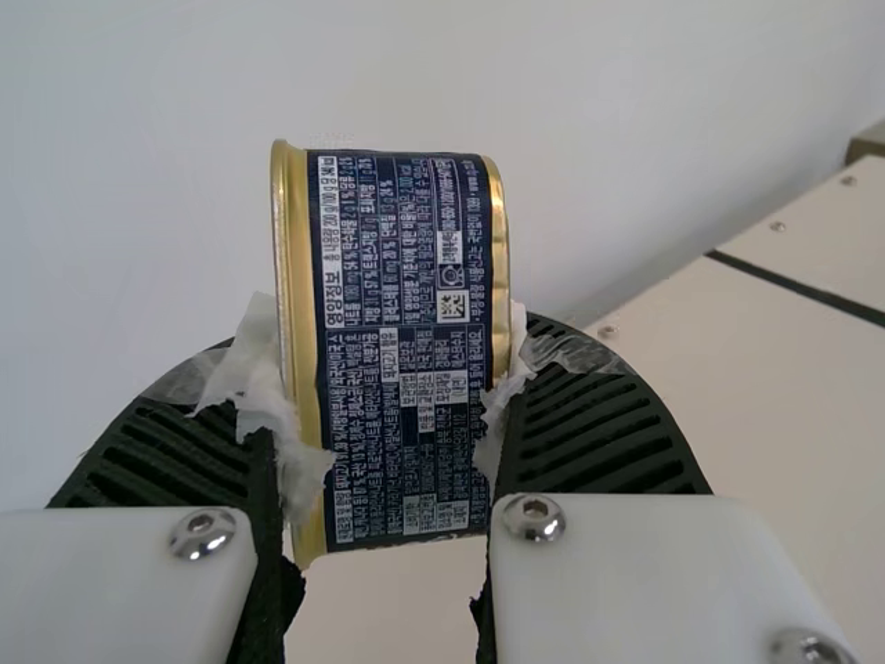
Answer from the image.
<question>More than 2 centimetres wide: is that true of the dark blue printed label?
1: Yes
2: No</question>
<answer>1</answer>
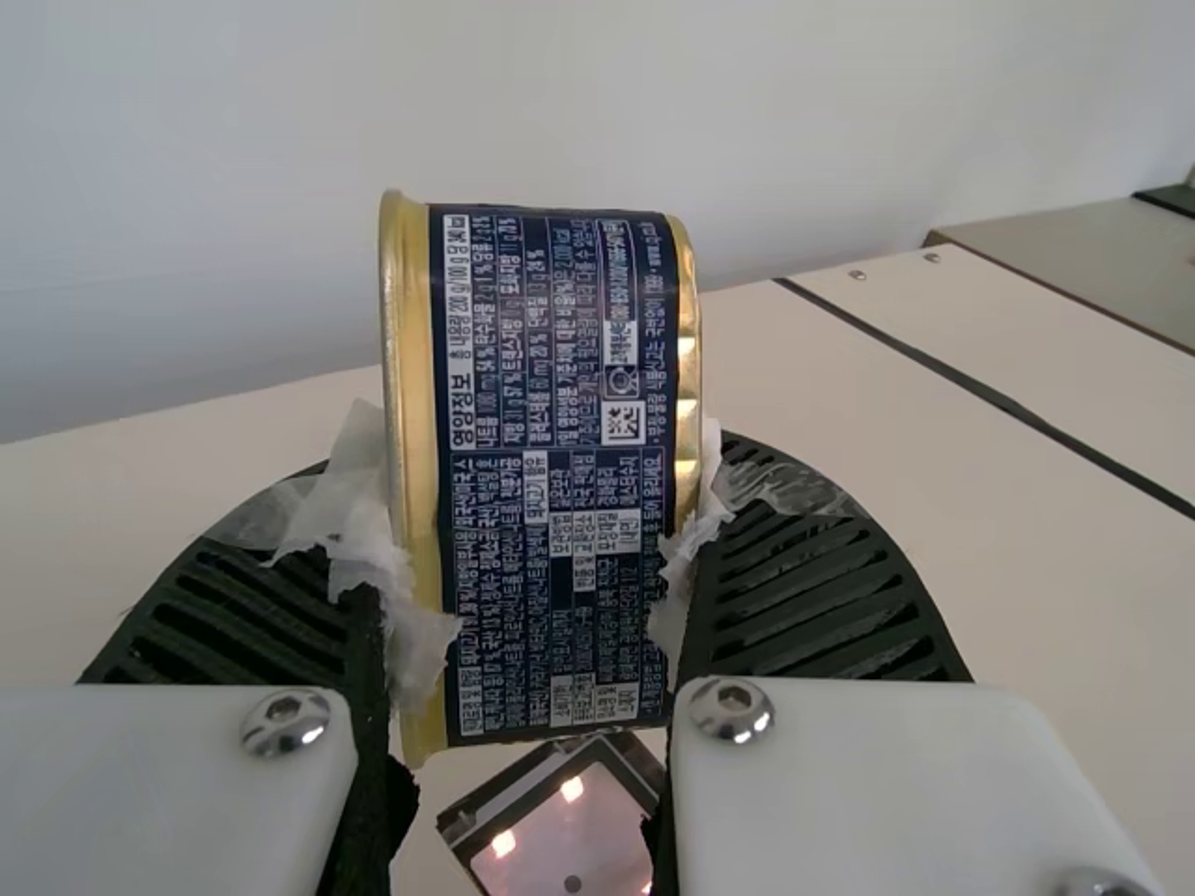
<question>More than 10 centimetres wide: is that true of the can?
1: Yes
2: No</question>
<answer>2</answer>
